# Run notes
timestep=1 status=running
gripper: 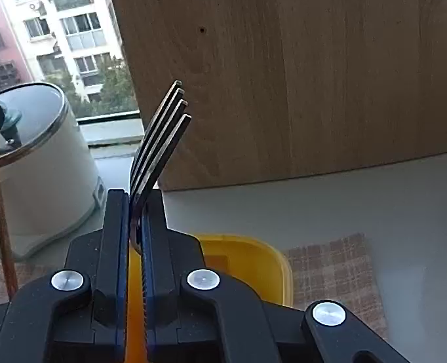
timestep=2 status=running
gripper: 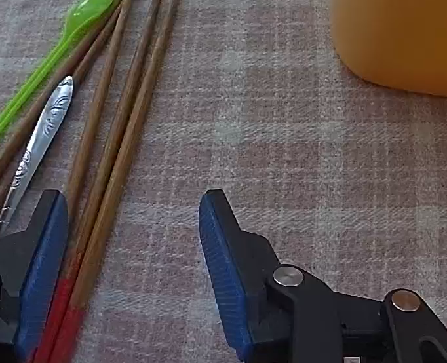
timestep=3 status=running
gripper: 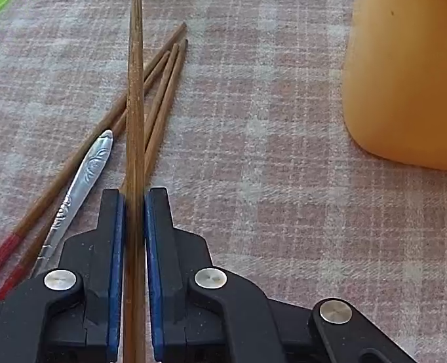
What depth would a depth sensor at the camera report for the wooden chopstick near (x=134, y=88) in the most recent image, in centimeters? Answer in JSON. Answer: {"result_cm": 14.0}
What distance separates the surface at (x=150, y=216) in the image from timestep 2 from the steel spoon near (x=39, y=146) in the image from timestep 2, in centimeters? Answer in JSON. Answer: {"result_cm": 6.7}
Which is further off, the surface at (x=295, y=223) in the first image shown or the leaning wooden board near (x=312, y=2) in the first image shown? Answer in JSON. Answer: {"result": "surface at (x=295, y=223) in the first image shown"}
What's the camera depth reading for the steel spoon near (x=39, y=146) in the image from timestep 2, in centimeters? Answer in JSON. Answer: {"result_cm": 18.4}
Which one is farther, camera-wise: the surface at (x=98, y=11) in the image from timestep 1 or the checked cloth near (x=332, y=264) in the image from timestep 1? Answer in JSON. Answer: {"result": "surface at (x=98, y=11) in the image from timestep 1"}
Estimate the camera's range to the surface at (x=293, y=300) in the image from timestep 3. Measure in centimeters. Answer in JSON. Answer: {"result_cm": 19.4}
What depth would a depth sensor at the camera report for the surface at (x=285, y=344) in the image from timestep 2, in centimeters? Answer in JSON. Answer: {"result_cm": 7.7}
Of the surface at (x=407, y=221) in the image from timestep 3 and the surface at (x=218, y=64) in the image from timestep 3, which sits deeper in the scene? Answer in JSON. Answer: {"result": "surface at (x=218, y=64) in the image from timestep 3"}
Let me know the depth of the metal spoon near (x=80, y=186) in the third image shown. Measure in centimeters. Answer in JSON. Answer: {"result_cm": 21.7}
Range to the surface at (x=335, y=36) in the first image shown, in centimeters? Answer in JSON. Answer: {"result_cm": 40.7}
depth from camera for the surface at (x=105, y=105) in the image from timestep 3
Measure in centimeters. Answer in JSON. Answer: {"result_cm": 23.9}
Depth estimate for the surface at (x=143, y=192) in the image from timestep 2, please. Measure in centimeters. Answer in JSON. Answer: {"result_cm": 17.9}
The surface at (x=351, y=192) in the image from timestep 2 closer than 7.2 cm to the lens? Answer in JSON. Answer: {"result": false}
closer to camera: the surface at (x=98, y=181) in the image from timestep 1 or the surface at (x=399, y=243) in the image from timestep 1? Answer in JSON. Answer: {"result": "surface at (x=399, y=243) in the image from timestep 1"}
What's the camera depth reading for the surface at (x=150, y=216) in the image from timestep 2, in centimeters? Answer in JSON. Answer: {"result_cm": 17.6}
